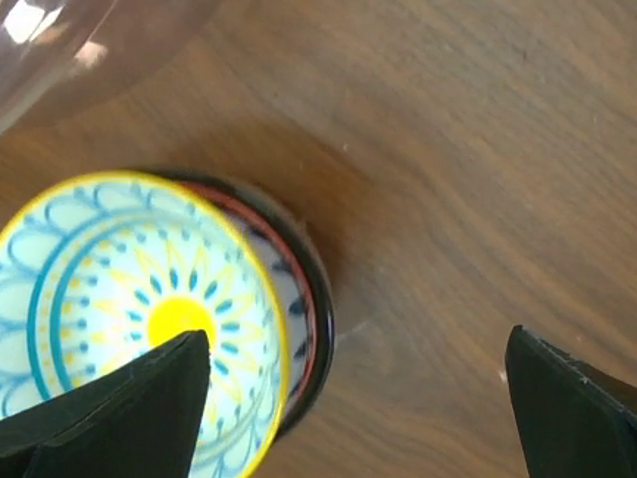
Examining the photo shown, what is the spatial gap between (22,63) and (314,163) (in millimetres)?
166

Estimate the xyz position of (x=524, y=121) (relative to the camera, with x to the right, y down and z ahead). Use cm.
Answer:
(9.4, -5.4, 26.0)

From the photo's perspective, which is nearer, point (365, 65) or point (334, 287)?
point (365, 65)

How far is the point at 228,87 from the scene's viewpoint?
0.276 m

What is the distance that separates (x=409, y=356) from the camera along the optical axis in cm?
29.5

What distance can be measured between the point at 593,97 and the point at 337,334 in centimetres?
16.6

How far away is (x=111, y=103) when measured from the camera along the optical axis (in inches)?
11.23

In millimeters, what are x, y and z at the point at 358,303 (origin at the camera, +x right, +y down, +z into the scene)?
(20, 33, 292)

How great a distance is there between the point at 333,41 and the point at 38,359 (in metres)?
0.182

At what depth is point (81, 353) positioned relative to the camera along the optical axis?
24.5cm

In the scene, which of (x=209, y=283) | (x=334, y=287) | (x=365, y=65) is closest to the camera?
(x=209, y=283)

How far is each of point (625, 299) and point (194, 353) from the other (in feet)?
0.738

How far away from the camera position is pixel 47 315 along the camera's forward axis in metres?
0.235

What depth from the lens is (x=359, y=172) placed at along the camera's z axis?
0.907 ft

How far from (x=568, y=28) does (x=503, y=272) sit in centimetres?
11.4

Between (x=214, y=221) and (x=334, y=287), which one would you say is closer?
(x=214, y=221)

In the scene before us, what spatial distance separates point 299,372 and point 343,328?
0.092 m

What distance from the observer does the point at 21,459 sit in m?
0.070

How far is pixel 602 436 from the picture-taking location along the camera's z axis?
0.085 m

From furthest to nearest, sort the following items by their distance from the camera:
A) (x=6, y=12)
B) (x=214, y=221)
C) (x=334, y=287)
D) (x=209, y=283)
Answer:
(x=334, y=287)
(x=209, y=283)
(x=214, y=221)
(x=6, y=12)

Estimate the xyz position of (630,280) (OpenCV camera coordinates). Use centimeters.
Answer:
(15.2, 2.0, 26.9)

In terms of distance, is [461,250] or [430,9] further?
[461,250]

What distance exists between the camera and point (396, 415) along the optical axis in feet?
0.997
